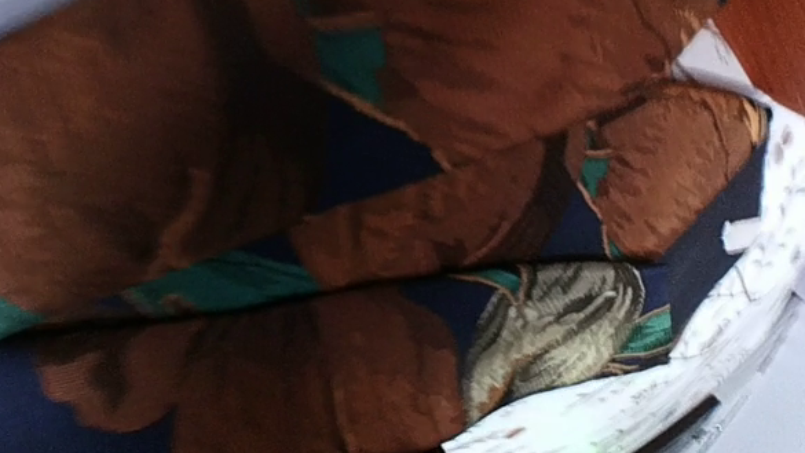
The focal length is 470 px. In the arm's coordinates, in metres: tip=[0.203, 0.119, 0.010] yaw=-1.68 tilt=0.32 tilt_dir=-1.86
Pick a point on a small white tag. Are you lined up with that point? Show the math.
Small white tag: pixel (739, 233)
Where the gripper would land: (369, 419)
Error right in the picture ≈ 0.135 m
Error up in the picture ≈ 0.014 m
Picture right, in the arm's axes = (cos(yaw), sin(yaw)) = (cos(-1.68), sin(-1.68)) = (-0.109, -0.994)
Picture up, in the arm's axes = (-sin(yaw), cos(yaw)) = (0.994, -0.109)
Move = error right · picture right + error up · picture up = 0.135 · (-0.109, -0.994) + 0.014 · (0.994, -0.109) = (-0.001, -0.136) m
Goal = tip + move = (0.203, 0.119) + (-0.001, -0.136) = (0.202, -0.017) m
Length of the move = √((-0.001)² + (-0.136)²) = 0.136 m
Lined up (within 0.02 m)? 0.136 ≥ 0.02, so no
